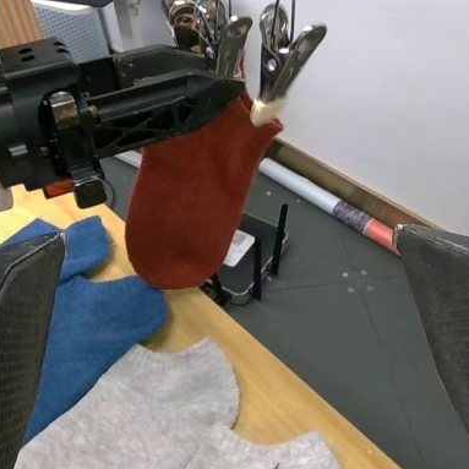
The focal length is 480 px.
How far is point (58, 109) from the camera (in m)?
0.181
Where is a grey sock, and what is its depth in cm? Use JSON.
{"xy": [230, 462], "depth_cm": 26.7}
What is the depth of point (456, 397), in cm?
8.2
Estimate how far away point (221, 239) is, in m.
0.351
